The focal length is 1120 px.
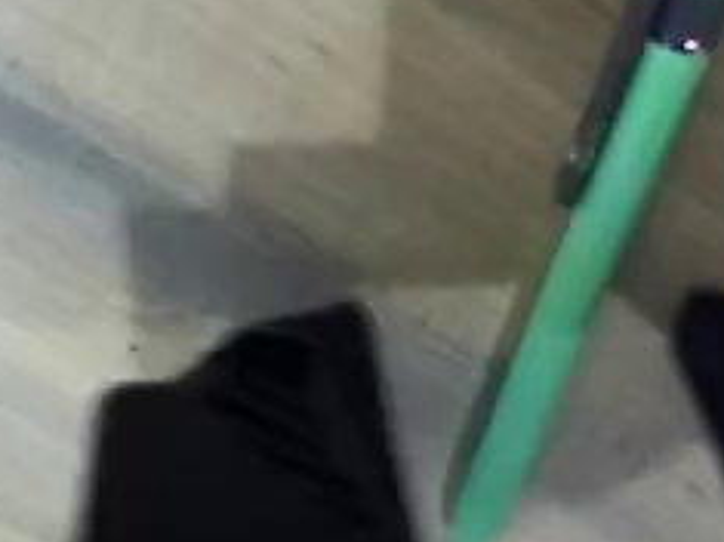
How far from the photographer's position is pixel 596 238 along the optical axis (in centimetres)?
19.5

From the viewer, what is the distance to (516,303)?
20.9 centimetres

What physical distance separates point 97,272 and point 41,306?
13 millimetres

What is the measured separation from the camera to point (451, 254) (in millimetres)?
202

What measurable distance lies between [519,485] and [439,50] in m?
0.091

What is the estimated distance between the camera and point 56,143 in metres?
0.183

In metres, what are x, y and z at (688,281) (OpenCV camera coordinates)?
(0.059, 0.002, 0.211)

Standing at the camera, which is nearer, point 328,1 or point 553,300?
point 328,1

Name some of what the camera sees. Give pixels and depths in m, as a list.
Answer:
- green pen (608,217): 0.193 m

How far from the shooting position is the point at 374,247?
0.200 meters

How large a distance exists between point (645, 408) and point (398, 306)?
5.6cm

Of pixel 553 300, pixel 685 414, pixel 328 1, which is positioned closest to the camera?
pixel 328 1

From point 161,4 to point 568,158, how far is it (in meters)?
0.073

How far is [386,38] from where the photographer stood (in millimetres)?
179

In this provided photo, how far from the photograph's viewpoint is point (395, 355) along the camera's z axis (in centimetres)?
21.4

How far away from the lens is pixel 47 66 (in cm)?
17.5

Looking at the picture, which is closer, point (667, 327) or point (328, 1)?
point (328, 1)

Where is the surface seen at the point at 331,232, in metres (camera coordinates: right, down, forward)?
(-0.006, -0.007, 0.197)
